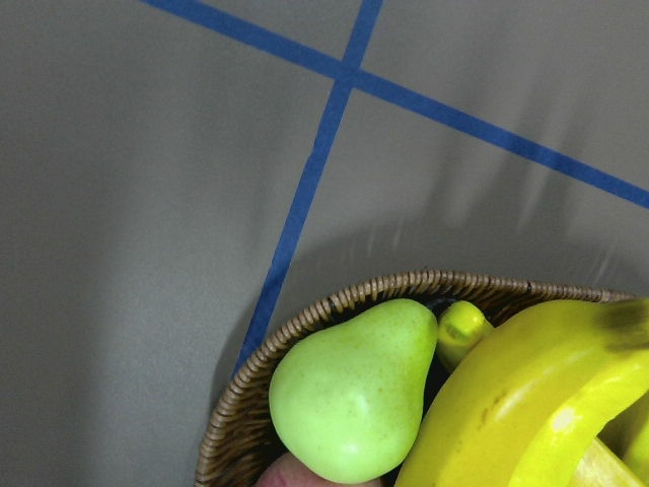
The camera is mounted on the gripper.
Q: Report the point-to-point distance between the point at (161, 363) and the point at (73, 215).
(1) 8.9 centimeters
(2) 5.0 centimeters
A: 1
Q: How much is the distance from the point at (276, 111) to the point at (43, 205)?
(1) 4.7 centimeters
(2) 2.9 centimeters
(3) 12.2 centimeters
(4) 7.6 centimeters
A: 3
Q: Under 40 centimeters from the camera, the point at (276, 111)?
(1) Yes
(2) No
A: 1
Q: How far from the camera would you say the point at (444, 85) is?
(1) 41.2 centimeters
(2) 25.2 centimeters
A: 2
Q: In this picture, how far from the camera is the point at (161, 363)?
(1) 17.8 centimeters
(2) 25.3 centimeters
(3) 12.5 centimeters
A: 2
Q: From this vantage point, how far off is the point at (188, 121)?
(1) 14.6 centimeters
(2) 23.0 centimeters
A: 2
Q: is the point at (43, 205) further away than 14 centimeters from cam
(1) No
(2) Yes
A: 2
